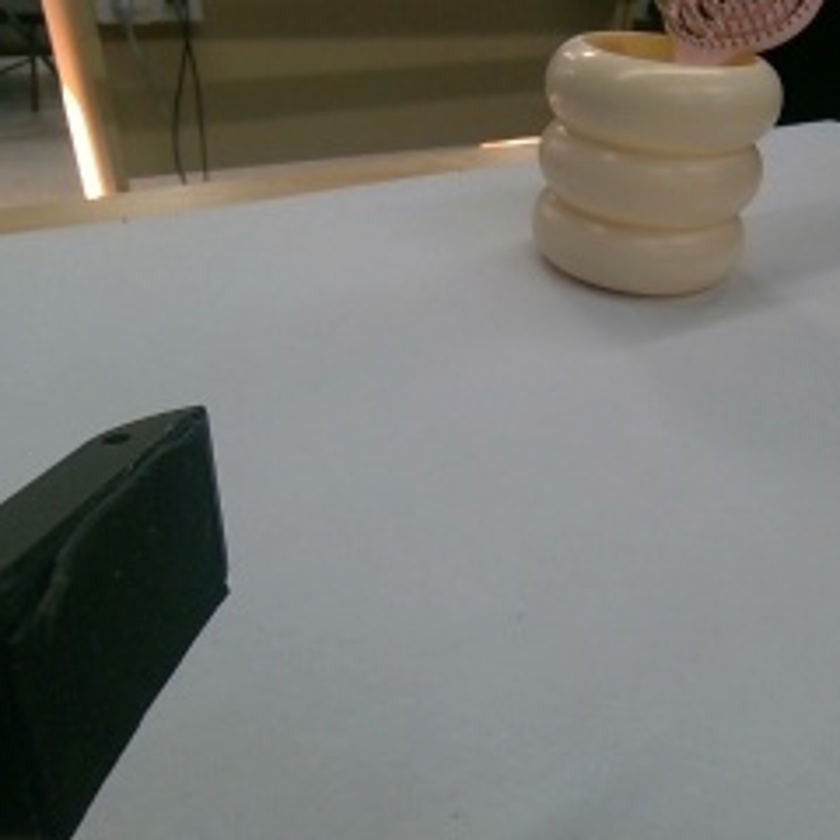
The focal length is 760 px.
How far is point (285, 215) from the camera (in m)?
0.40
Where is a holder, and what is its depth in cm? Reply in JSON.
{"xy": [659, 162], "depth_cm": 31.6}
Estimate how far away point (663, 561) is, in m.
0.21
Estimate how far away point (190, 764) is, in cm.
15.7
